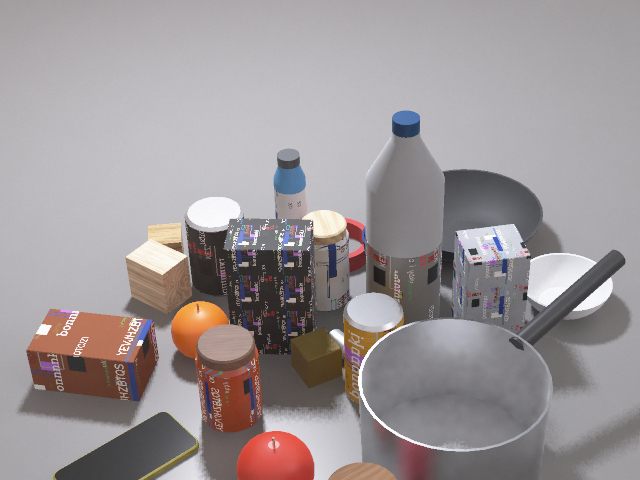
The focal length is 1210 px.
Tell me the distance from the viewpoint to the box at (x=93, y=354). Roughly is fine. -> 1.4 meters
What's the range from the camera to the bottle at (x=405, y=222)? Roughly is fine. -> 1.3 meters
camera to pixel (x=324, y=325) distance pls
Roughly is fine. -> 1.5 meters
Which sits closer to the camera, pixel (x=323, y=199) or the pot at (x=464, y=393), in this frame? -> the pot at (x=464, y=393)
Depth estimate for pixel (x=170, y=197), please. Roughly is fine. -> 1.7 meters
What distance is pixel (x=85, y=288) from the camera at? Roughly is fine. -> 1.6 meters
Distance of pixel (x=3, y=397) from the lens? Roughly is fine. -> 1.4 meters
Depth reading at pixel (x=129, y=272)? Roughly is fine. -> 1.5 meters
